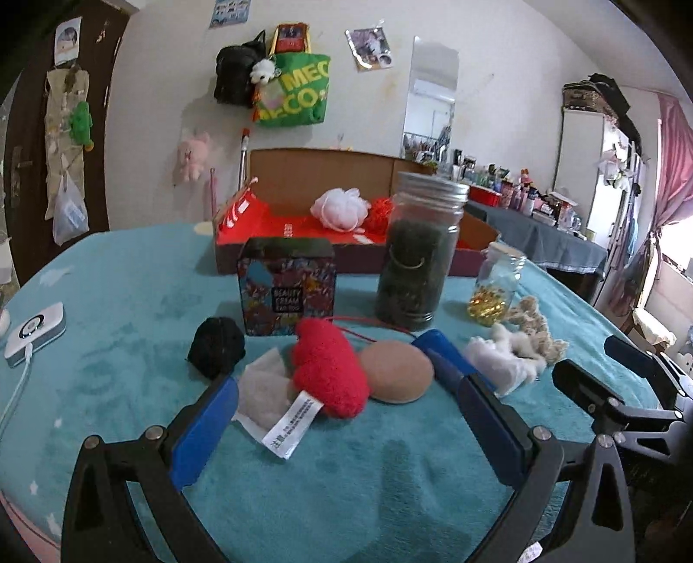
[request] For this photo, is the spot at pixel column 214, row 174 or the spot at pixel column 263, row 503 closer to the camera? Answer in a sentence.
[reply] That's the spot at pixel column 263, row 503.
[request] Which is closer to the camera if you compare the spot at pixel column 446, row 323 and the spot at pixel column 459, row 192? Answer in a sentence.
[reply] That would be the spot at pixel column 459, row 192.
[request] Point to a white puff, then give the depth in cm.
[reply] column 340, row 208, 40.3 cm
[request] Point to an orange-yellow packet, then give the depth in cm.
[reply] This photo doesn't show any orange-yellow packet.
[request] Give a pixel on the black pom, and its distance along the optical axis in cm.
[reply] column 216, row 346, 13.9 cm
